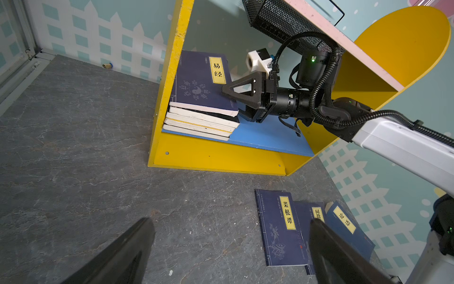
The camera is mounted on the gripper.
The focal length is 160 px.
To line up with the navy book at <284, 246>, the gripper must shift right.
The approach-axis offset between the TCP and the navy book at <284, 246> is 20.0 cm.
